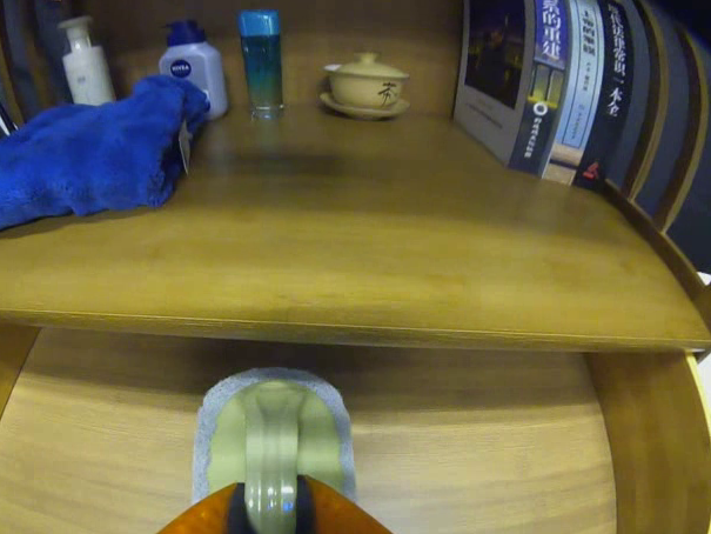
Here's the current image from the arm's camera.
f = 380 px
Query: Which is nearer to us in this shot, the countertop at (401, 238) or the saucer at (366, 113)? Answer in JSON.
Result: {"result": "countertop"}
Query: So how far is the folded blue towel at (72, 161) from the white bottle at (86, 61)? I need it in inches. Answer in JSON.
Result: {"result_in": 10.0}
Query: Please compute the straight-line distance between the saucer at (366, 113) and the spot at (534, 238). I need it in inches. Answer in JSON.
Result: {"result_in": 9.1}
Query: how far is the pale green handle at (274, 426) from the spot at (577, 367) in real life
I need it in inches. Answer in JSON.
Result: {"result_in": 10.3}
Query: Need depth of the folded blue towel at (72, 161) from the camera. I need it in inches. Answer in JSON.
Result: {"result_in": 6.9}
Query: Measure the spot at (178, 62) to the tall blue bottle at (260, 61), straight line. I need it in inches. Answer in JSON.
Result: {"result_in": 3.5}
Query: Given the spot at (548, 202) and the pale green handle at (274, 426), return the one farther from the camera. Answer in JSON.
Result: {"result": "spot at (548, 202)"}
